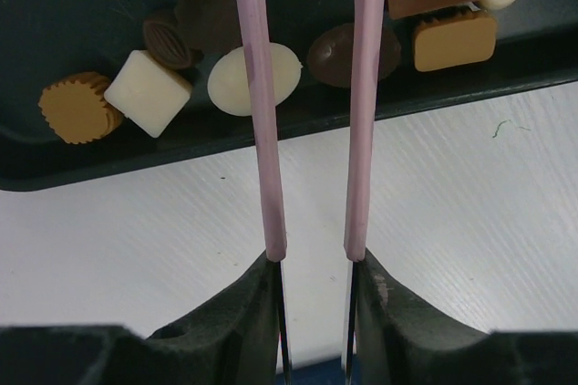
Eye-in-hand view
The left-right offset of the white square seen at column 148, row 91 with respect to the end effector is 70mm to the left.
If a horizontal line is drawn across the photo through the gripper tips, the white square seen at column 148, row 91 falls above it.
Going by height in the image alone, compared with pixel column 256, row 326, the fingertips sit higher.
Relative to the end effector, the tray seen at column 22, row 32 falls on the left.
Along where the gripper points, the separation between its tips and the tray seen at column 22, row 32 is 81mm.
